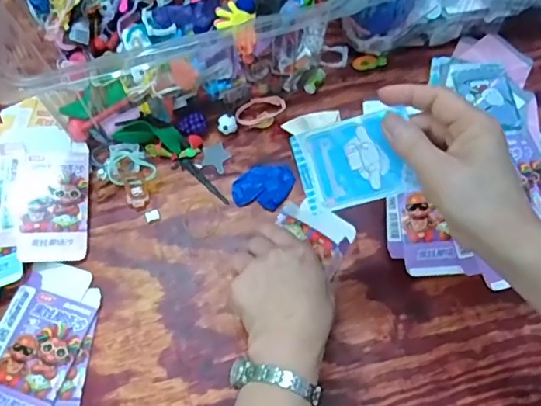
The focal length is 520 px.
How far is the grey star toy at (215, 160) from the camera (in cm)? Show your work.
Edge pixels: (204, 147), (223, 174)
Actual size ≈ 3.7 cm
Size in pixels = sqrt((223 - 204)^2 + (174 - 147)^2) = 33 px
Depth = focal length * actual size / size in pixels = 520 * 3.7 / 33 = 58.3 cm
